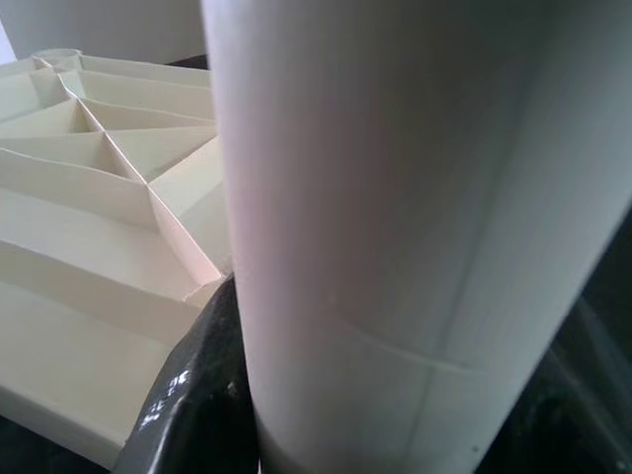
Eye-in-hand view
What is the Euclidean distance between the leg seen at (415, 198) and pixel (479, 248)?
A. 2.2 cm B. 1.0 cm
B. 1.0 cm
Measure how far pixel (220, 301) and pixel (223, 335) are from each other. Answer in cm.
0.8 cm
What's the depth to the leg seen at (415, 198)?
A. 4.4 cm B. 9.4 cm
A. 4.4 cm
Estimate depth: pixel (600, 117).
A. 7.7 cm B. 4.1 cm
B. 4.1 cm
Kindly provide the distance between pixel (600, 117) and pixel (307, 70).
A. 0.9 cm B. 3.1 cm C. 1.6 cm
B. 3.1 cm
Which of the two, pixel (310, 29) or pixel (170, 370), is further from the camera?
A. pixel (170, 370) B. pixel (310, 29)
A. pixel (170, 370)
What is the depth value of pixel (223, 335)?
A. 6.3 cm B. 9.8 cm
A. 6.3 cm
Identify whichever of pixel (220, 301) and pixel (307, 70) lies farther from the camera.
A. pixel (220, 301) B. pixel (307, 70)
A. pixel (220, 301)
